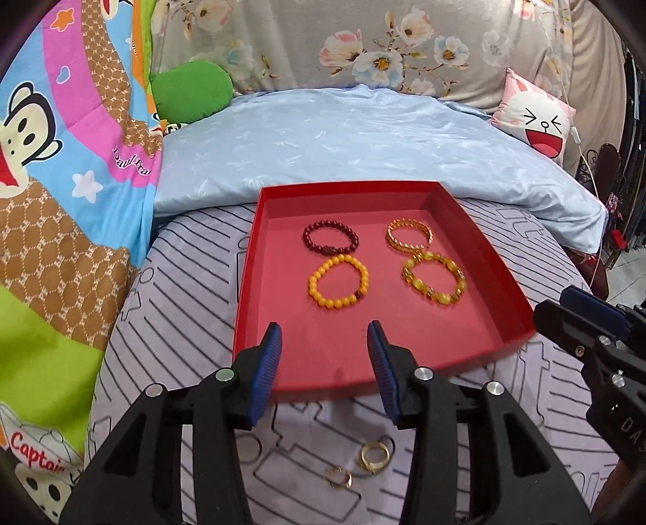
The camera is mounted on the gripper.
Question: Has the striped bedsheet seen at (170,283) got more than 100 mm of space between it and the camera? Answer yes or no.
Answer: Yes

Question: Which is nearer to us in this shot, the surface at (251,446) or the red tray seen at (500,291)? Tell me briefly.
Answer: Going with the surface at (251,446).

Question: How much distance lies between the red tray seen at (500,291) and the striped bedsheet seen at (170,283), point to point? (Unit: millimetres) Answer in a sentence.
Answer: It comes to 356 mm.

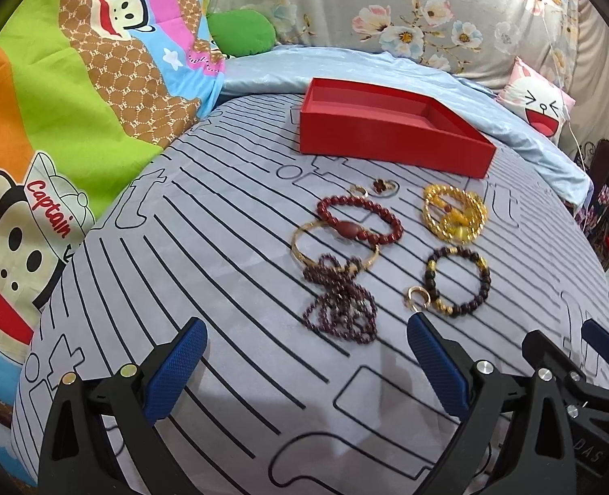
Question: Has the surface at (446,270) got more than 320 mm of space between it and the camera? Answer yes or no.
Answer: No

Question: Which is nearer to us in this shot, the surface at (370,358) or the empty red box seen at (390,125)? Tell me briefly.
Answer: Going with the surface at (370,358).

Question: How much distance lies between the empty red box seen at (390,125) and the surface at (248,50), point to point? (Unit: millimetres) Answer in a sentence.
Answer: It comes to 928 mm.

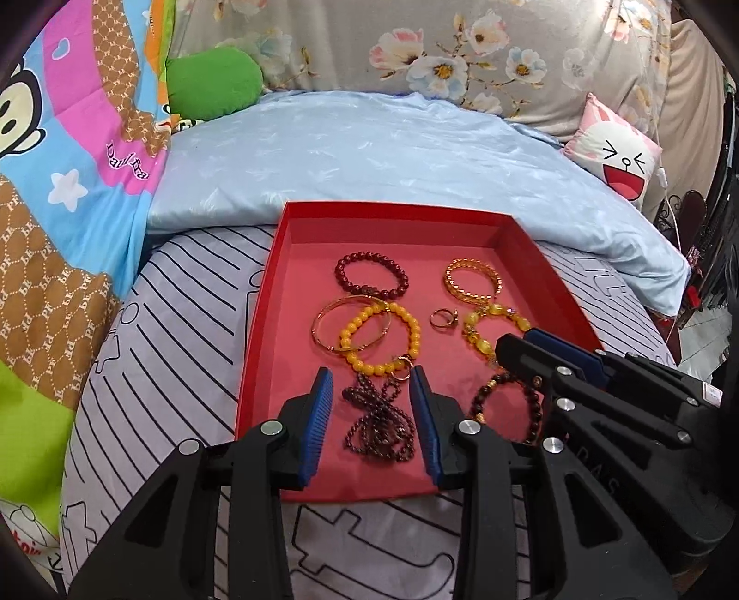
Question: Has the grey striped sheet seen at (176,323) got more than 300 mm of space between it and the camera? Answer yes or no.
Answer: No

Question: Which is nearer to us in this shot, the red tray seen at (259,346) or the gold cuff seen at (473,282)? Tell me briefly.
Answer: Going with the red tray.

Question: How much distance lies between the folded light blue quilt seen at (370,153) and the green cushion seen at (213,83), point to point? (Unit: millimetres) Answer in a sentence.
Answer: It comes to 614 mm.

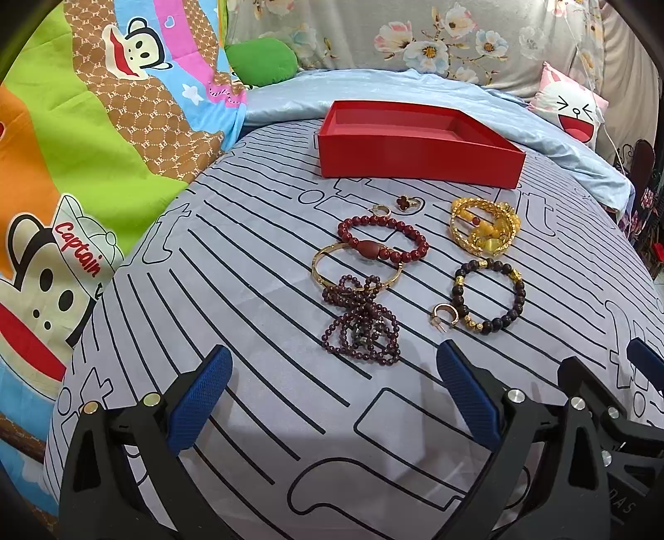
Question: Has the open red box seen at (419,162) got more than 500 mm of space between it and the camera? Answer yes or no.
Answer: No

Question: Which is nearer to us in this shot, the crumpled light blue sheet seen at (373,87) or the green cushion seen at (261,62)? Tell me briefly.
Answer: Going with the crumpled light blue sheet.

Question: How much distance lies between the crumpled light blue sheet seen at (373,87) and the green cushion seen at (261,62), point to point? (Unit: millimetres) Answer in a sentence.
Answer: It comes to 543 mm.

